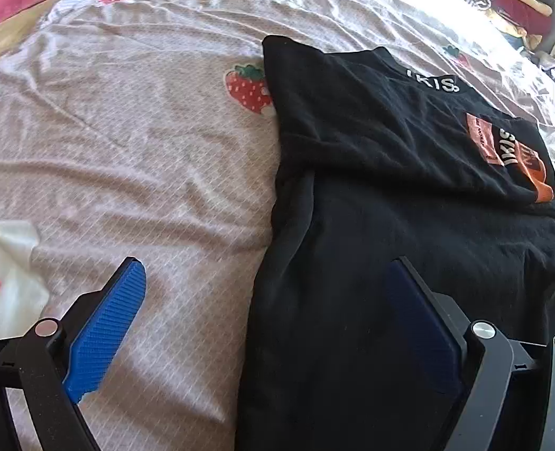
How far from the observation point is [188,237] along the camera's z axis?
0.602ft

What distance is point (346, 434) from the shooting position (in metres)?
0.141

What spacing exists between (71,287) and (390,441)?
0.190m

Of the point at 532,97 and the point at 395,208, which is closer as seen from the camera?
the point at 395,208

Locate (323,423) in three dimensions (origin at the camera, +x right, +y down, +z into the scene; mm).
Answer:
(24, 100, 140)

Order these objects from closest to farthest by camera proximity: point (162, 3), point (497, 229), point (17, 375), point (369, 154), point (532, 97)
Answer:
1. point (17, 375)
2. point (369, 154)
3. point (497, 229)
4. point (162, 3)
5. point (532, 97)

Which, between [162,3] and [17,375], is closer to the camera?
[17,375]

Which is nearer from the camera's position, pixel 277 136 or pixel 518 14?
pixel 277 136

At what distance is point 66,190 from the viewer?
0.182 metres

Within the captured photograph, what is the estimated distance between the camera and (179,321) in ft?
0.493

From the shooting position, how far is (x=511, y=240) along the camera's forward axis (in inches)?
9.56

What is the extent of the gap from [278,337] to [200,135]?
0.160 m

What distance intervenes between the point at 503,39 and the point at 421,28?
0.598m

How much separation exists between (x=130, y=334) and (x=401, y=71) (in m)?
0.377

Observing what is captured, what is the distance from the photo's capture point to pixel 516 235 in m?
0.250

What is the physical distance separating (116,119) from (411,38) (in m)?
0.449

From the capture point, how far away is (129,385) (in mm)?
127

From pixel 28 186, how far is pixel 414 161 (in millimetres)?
287

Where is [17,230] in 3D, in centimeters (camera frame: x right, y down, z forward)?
(-16.0, 1.0, 15.5)

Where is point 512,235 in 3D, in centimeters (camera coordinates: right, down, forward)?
(22.0, 1.8, 24.8)

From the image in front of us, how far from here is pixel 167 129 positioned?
22.8 centimetres

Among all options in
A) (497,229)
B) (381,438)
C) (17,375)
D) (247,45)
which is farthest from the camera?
(247,45)

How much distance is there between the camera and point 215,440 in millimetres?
130
